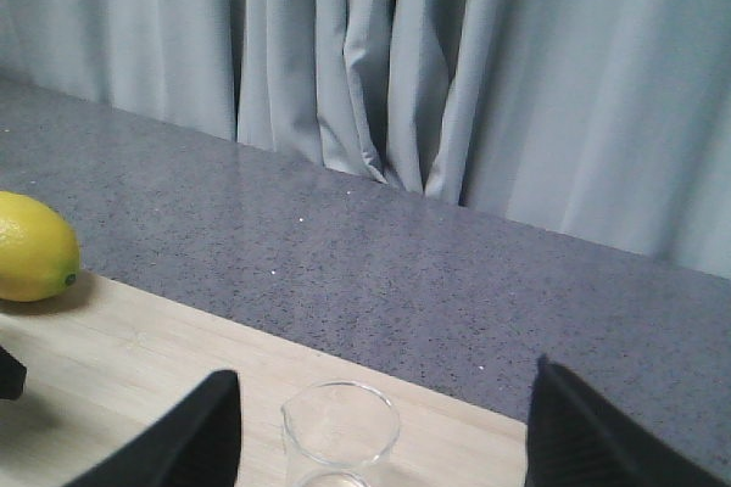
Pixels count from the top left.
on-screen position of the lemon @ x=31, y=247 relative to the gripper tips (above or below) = above
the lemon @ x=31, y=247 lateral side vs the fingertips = left
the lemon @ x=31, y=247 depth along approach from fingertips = 24 cm
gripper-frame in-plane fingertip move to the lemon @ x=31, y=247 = 21 cm left / 6 cm down
